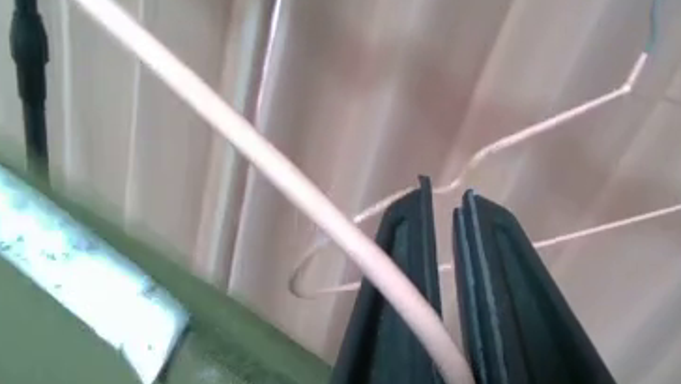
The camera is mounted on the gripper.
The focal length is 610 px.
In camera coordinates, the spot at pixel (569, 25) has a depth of 625 mm.
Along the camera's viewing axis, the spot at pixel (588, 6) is 607 mm out.
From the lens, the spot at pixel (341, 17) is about 716 mm away.
